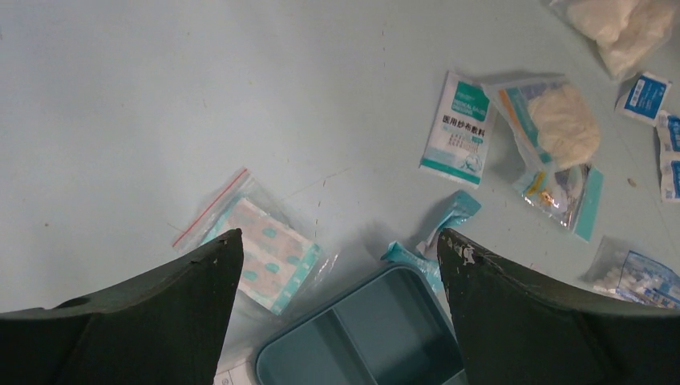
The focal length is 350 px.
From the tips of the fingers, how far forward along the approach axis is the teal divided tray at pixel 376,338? 0.016 m along the approach axis.
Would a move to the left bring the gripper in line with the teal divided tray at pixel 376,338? No.
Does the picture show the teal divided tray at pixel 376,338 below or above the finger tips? In the picture, the teal divided tray at pixel 376,338 is below the finger tips.
